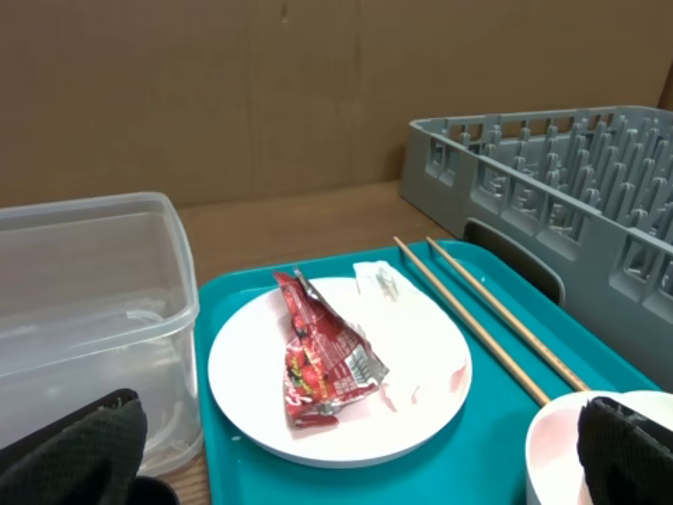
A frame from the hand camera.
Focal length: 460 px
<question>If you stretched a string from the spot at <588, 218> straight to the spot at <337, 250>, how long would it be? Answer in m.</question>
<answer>0.252 m</answer>
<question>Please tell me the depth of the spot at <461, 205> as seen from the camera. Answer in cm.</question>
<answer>52.3 cm</answer>
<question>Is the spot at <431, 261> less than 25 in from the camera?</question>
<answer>yes</answer>
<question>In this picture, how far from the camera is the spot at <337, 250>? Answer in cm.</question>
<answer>50.5 cm</answer>
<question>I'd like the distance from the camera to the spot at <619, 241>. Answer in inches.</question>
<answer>13.6 in</answer>
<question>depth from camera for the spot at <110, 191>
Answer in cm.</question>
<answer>55.5 cm</answer>
